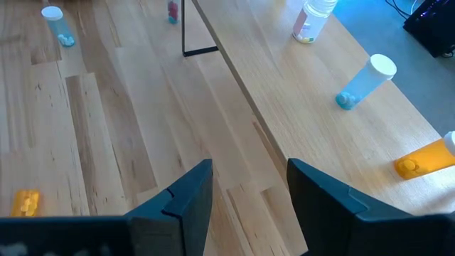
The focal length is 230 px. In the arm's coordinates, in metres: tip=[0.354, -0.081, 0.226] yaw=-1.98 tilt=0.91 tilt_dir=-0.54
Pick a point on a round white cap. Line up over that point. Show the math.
Round white cap: pixel (51, 11)
Going straight down, the gripper lands at: (212, 231)
Gap right in the picture ~ -0.273 m
Gap up in the picture ~ 0.301 m
Picture right, in the arm's axes = (cos(yaw), sin(yaw)) = (cos(-1.98), sin(-1.98)) = (-0.398, -0.917)
Picture up, in the arm's axes = (-sin(yaw), cos(yaw)) = (0.917, -0.398)
Move = gap right * picture right + gap up * picture up = -0.273 * (-0.398, -0.917) + 0.301 * (0.917, -0.398) = (0.385, 0.131) m
Goal = tip + move = (0.354, -0.081) + (0.385, 0.131) = (0.739, 0.050) m
Distance to move = sqrt(0.385**2 + 0.131**2) = 0.407 m
Already lined up (within 0.02 m)? 0.407 >= 0.02, so no
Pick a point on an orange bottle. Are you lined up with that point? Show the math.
Orange bottle: pixel (434, 157)
Going straight down, the gripper lands at: (212, 231)
Gap right in the picture ~ 0.178 m
Gap up in the picture ~ 0.041 m
Picture right, in the arm's axes = (cos(yaw), sin(yaw)) = (cos(-1.98), sin(-1.98)) = (-0.398, -0.917)
Picture up, in the arm's axes = (-sin(yaw), cos(yaw)) = (0.917, -0.398)
Move = gap right * picture right + gap up * picture up = 0.178 * (-0.398, -0.917) + 0.041 * (0.917, -0.398) = (-0.033, -0.180) m
Goal = tip + move = (0.354, -0.081) + (-0.033, -0.180) = (0.321, -0.261) m
Distance to move = sqrt((-0.033)**2 + (-0.180)**2) = 0.183 m
Lined up (within 0.02 m)? 0.183 >= 0.02, so no
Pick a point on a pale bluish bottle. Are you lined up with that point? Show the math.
Pale bluish bottle: pixel (378, 71)
Going straight down, the gripper lands at: (212, 231)
Gap right in the picture ~ 0.130 m
Gap up in the picture ~ 0.112 m
Picture right, in the arm's axes = (cos(yaw), sin(yaw)) = (cos(-1.98), sin(-1.98)) = (-0.398, -0.917)
Picture up, in the arm's axes = (-sin(yaw), cos(yaw)) = (0.917, -0.398)
Move = gap right * picture right + gap up * picture up = 0.130 * (-0.398, -0.917) + 0.112 * (0.917, -0.398) = (0.051, -0.164) m
Goal = tip + move = (0.354, -0.081) + (0.051, -0.164) = (0.405, -0.245) m
Distance to move = sqrt(0.051**2 + (-0.164)**2) = 0.172 m
Lined up (within 0.02 m)? 0.172 >= 0.02, so no
